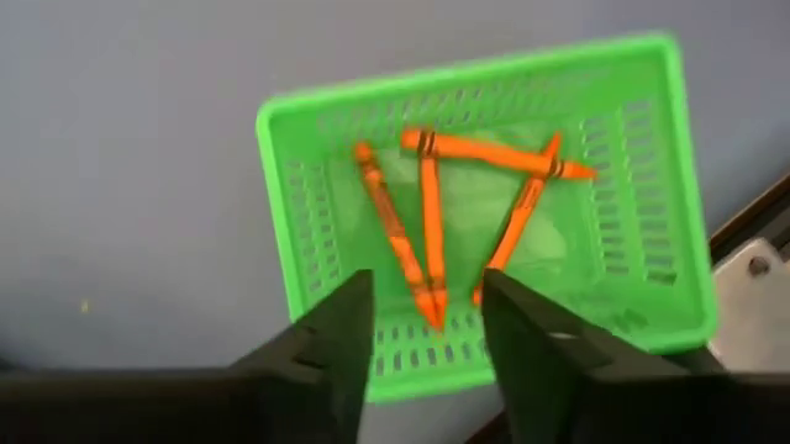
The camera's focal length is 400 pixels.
[request] Looking through the gripper camera, what's the vertical distance between the gripper's aim line and the orange crayon @ <363, 153>? Roughly is fine.
[reply] up: 0.02 m
[request] How far does the arm still need to advance before the fingertips are even with the orange crayon @ <363, 153>? Roughly is fine.
[reply] roughly 0.09 m
